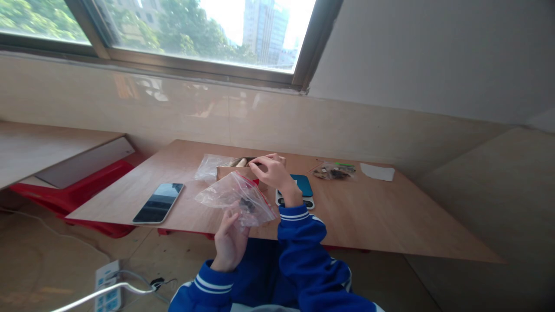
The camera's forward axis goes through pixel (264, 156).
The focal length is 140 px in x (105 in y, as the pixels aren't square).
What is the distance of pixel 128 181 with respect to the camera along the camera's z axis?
1.560 feet

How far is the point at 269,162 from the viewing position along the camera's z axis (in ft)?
1.001

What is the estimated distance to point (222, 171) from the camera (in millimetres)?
328

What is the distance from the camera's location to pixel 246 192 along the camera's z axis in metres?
0.277

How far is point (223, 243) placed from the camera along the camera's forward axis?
0.820 feet

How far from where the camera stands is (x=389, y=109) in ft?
1.906

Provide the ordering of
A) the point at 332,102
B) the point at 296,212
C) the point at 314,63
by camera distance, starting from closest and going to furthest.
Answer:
the point at 296,212 → the point at 314,63 → the point at 332,102

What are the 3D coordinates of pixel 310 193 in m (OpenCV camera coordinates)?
(0.168, 0.178, 0.506)

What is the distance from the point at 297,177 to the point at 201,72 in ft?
2.124

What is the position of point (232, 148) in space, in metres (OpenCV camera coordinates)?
(-0.176, -0.059, 0.752)

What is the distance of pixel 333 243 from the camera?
385mm

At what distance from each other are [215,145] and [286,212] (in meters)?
0.618

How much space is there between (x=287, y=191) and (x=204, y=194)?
167 millimetres

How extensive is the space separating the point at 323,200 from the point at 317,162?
0.899 ft

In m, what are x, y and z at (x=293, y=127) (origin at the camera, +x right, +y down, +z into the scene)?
(0.139, -0.191, 0.672)

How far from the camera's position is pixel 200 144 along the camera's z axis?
0.748 metres

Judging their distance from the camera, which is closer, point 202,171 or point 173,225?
point 173,225

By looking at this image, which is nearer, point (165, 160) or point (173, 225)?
point (173, 225)

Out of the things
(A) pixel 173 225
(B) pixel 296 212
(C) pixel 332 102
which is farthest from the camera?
(C) pixel 332 102

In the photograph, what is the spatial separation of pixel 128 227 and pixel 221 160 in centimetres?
86.4

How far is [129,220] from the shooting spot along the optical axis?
36.2 cm

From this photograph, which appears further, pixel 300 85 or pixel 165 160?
pixel 165 160

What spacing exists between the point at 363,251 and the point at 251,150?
1.051 m
